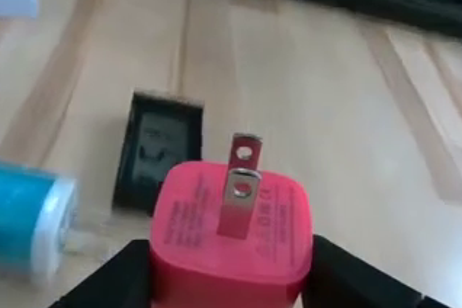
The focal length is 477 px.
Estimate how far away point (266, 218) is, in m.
0.100
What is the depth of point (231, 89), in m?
0.270
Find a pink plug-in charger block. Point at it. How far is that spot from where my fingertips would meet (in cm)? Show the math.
Where the fingertips would meet: pixel (238, 264), depth ≈ 10.9 cm
Pink plug-in charger block: pixel (228, 263), depth ≈ 9.2 cm
Forward = object depth − fingertip depth = 9.2 − 10.9 = -1.7 cm
Right of the fingertips ≈ -0.4 cm
Down from the fingertips ≈ -0.3 cm
Total distance = √(forward² + right² + down²) = √((-1.7)² + (-0.4)² + (-0.3)²) = 1.8 cm
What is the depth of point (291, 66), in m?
0.303
